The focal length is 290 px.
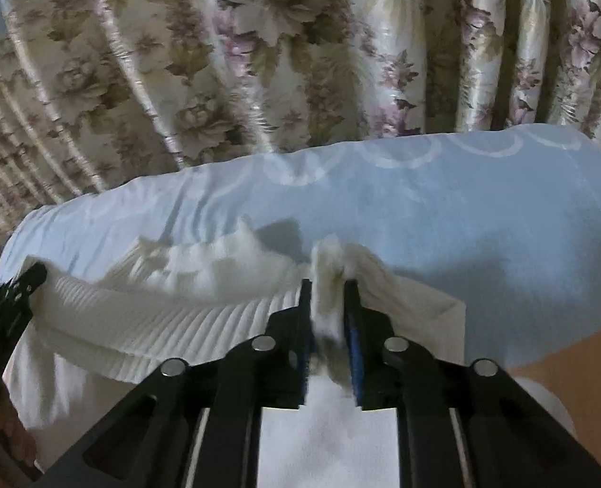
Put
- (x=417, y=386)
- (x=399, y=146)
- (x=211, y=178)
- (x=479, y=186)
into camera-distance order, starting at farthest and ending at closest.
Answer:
1. (x=211, y=178)
2. (x=399, y=146)
3. (x=479, y=186)
4. (x=417, y=386)

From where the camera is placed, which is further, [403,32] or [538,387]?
[403,32]

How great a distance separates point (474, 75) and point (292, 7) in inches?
11.26

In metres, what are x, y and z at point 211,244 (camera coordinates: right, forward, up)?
(-0.077, 0.248, -0.001)

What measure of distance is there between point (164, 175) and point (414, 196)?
0.291 m

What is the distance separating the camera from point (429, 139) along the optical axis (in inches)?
10.39

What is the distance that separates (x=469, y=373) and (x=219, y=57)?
53.8 centimetres

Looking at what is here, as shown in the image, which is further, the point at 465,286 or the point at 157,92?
the point at 157,92

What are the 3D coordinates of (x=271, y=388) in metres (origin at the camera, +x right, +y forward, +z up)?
(-0.008, 0.071, -0.039)

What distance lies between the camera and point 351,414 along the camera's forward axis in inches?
5.86

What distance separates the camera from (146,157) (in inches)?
23.94

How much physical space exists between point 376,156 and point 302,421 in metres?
0.232

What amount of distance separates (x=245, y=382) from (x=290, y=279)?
0.145 metres

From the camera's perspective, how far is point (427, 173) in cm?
23.9

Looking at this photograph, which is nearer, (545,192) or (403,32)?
(545,192)

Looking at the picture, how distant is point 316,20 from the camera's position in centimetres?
35.5

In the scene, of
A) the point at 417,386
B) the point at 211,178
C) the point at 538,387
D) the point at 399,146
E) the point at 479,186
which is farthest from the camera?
the point at 211,178

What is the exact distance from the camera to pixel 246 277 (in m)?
0.222

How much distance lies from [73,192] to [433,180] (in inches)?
33.17

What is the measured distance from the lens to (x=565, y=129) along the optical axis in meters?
0.227

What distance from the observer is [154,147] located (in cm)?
61.0

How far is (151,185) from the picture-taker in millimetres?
331

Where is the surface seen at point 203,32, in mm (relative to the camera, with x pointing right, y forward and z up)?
(-178, 389, 356)
